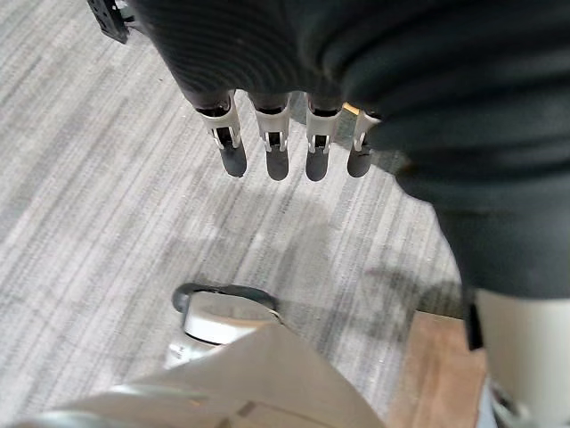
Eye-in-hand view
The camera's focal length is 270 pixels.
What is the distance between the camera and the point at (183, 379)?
10.1 cm.

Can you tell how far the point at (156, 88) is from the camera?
52.5 cm.

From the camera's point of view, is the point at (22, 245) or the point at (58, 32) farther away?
The point at (58, 32).

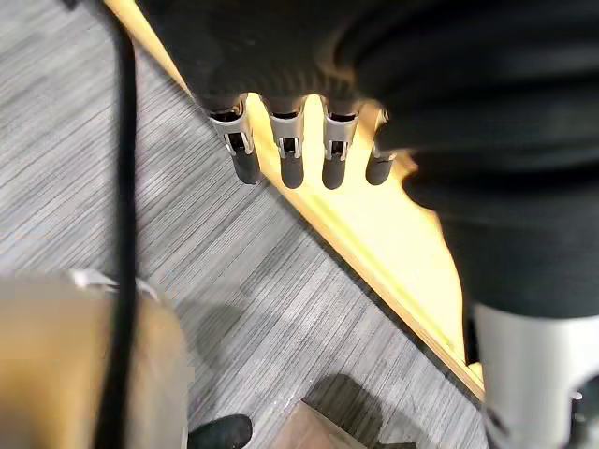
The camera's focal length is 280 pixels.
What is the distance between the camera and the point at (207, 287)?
52.7 cm.

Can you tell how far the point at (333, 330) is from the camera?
62.8 cm.

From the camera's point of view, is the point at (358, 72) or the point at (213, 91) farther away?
The point at (213, 91).

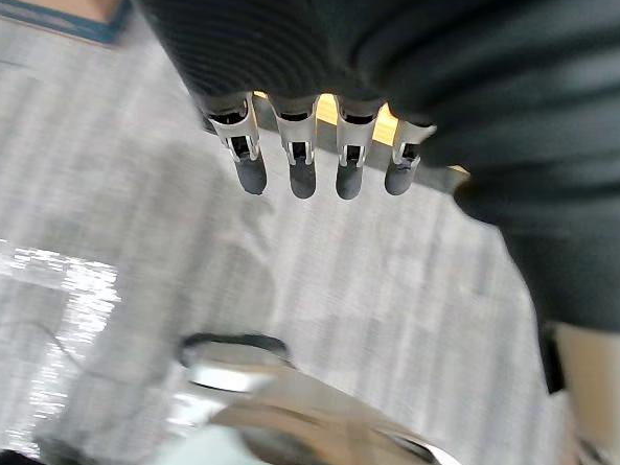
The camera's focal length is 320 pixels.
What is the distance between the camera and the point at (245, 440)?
15.5 cm.

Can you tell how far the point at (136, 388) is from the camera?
49.8 cm.

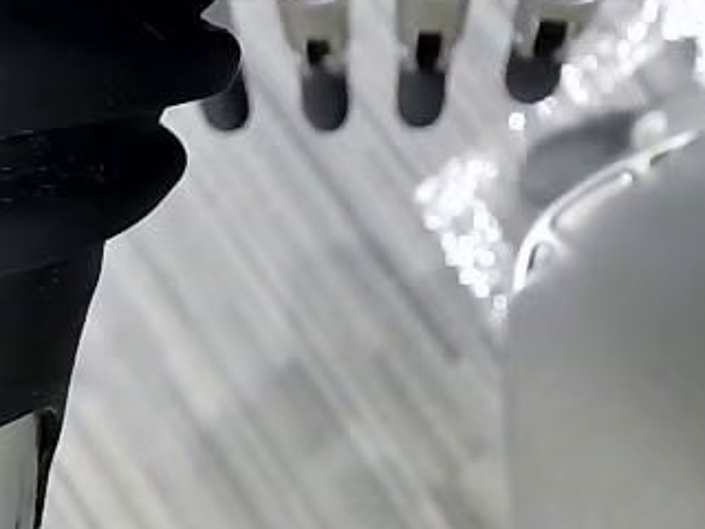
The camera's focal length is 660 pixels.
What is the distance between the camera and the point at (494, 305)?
59.9 cm.

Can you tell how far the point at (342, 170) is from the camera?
61.1 cm.

